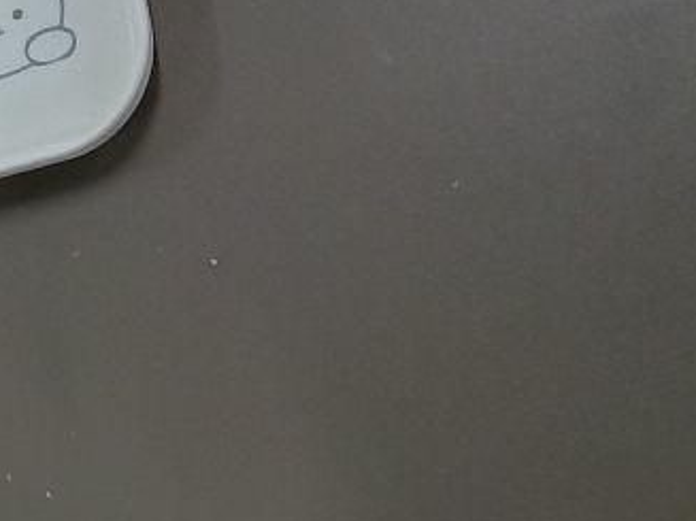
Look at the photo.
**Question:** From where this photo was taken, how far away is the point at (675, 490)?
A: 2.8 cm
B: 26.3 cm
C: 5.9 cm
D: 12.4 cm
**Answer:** B

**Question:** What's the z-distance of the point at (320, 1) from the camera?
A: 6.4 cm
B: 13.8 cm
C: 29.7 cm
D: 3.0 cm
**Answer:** C

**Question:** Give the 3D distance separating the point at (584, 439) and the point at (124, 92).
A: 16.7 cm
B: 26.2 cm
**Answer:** A

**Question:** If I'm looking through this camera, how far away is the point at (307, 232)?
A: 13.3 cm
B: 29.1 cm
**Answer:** B

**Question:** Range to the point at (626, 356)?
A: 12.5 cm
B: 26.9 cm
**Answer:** B

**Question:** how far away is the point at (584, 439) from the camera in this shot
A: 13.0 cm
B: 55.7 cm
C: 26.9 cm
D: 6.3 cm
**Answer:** C

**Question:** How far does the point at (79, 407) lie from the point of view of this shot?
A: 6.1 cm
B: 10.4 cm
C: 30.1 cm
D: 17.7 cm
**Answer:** C

